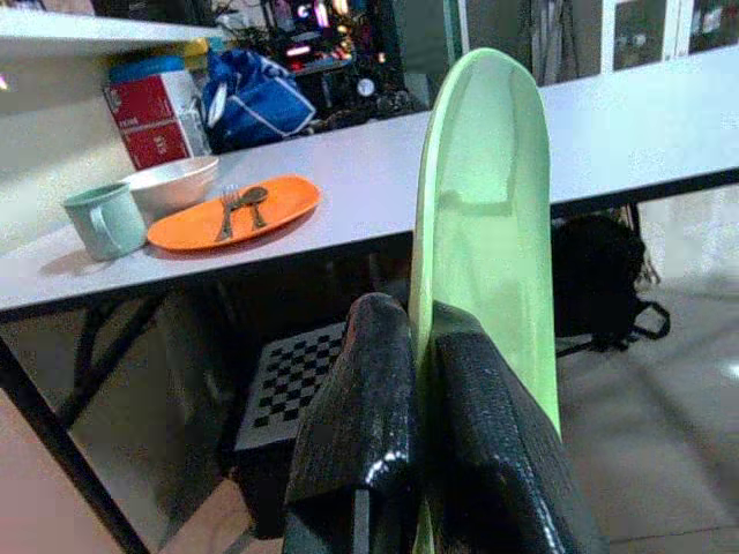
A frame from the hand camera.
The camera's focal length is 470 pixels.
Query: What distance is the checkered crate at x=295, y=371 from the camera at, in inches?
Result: about 41.5 in
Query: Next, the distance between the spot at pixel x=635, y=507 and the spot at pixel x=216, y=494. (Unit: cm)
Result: about 87.8 cm
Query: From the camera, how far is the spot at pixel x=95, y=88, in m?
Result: about 1.056 m
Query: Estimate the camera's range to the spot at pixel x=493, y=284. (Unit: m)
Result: about 0.170 m
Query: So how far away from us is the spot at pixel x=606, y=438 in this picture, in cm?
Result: about 98.3 cm
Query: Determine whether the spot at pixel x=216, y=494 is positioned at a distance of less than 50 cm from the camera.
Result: no
